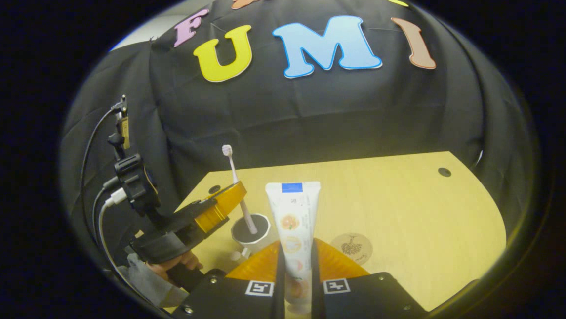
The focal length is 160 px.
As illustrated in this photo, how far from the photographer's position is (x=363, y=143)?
557 mm

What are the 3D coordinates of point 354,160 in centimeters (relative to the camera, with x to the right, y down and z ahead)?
(27.4, 0.1, 56.3)

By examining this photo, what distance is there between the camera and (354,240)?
266 mm

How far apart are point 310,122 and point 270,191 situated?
1.735ft

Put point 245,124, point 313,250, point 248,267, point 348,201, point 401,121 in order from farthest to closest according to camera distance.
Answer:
point 245,124, point 401,121, point 348,201, point 313,250, point 248,267

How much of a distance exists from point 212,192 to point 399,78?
2.765 feet

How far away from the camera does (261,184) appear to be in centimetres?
55.3

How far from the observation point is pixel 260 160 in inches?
29.37

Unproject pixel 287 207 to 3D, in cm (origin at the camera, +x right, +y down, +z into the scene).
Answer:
(0.3, 3.7, 10.5)

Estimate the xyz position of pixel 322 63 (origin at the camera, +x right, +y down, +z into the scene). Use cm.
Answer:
(13.1, -39.3, 45.9)

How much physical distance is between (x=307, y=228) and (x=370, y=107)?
548 millimetres

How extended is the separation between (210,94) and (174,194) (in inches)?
26.27

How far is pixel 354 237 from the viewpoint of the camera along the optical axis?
272mm

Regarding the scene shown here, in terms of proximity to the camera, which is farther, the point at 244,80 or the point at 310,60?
the point at 244,80

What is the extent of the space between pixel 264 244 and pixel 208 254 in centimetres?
20.9

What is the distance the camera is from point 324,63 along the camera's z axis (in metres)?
0.456

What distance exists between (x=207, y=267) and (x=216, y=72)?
809mm

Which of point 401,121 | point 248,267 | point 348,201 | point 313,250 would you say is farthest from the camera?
point 401,121

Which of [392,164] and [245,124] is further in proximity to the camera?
[245,124]

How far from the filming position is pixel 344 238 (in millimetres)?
277

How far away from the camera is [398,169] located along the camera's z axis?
1.433 ft

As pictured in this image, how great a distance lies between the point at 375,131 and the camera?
51.6cm

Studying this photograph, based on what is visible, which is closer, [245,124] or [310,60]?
[310,60]
